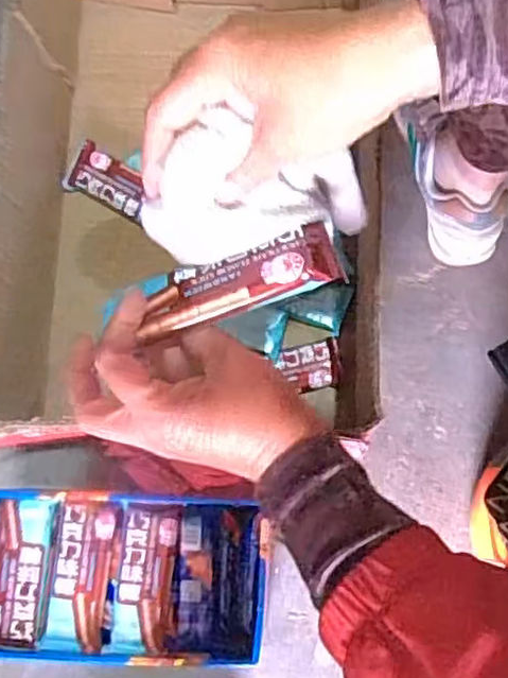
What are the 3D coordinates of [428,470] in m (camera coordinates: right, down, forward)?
(0.174, 0.129, 0.668)

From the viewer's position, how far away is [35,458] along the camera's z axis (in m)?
0.704

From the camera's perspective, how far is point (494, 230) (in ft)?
2.127

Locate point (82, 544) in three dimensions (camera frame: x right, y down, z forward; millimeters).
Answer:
(-140, 173, 600)

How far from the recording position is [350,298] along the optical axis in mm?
693

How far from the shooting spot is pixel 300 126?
0.967 feet

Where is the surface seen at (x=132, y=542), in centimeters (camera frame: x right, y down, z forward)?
(-9.9, 17.2, 59.9)

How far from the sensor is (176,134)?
1.062ft

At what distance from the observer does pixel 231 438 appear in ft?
1.090

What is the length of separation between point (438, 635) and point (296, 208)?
0.216 meters

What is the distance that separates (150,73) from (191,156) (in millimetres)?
476

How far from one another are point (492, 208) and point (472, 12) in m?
0.390

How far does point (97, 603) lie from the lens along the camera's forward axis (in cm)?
59.1

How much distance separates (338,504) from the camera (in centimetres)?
31.0

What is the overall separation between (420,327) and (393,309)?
3.3 centimetres

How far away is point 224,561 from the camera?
602 millimetres
